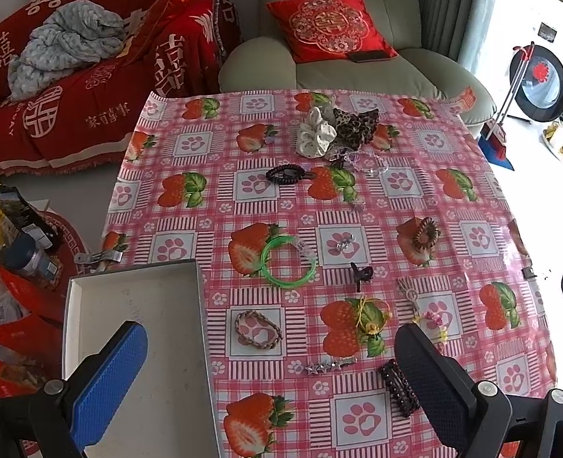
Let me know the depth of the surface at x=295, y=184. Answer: 492mm
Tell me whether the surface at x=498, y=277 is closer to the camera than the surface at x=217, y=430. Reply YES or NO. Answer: NO
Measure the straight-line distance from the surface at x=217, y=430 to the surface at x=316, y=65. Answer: 1073mm
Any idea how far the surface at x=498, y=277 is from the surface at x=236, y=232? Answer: 438mm
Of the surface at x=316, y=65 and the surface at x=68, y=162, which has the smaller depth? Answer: the surface at x=316, y=65
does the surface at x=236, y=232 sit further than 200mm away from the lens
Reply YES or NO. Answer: YES
